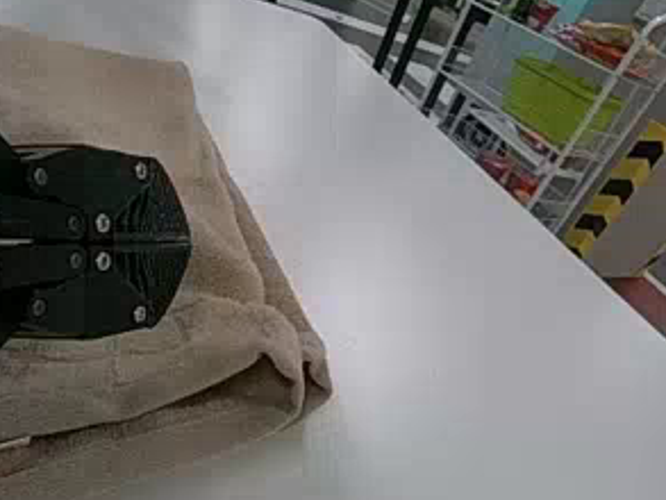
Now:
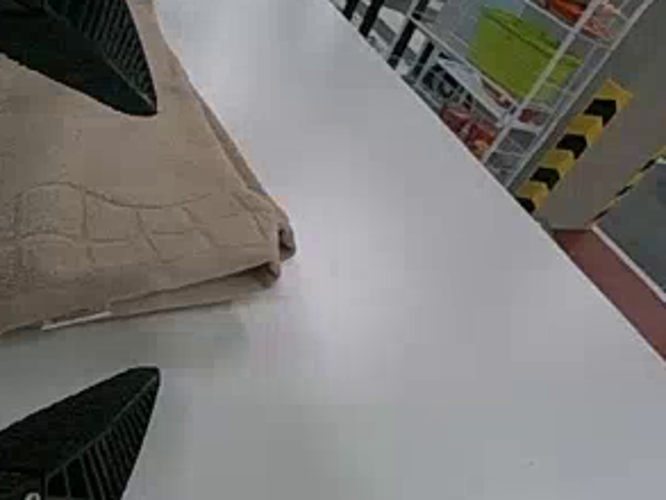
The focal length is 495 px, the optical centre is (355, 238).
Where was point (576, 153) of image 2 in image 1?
[622, 198]
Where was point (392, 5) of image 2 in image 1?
[419, 60]
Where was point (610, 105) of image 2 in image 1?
[656, 147]
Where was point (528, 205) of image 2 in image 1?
[578, 256]
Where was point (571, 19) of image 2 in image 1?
[612, 62]
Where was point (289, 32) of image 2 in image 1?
[325, 93]
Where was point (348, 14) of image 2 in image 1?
[379, 72]
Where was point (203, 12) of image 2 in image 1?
[233, 78]
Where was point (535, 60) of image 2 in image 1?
[573, 105]
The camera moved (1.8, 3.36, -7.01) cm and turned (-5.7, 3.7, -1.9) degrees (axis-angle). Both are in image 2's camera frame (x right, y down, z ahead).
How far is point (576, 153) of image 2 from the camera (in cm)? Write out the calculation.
Match in image 1: (622, 198)
Lens distortion: small
Without the rotation = (622, 198) rotated by (5.7, -3.7, 1.9) degrees = (587, 158)
Parallax in x = 587 − 576 = 11 px
Pixels from centre = 587 − 355 = 232 px
Depth = (focal length × move right − pixels from centre × move ahead) ÷ parallax = (495 × 1.8 − 232 × (-7.01)) ÷ 11 = (891 − (-1626.32)) ÷ 11 = 2517.32 ÷ 11 = 228.8 cm
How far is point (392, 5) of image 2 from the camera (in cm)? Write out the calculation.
Match in image 1: (419, 60)
Lens distortion: small
Without the rotation = (419, 60) rotated by (5.7, -3.7, 1.9) degrees = (396, 5)
Parallax in x = 396 − 392 = 4 px, too small to triangulate
Estimated depth ≈ 561.9 cm
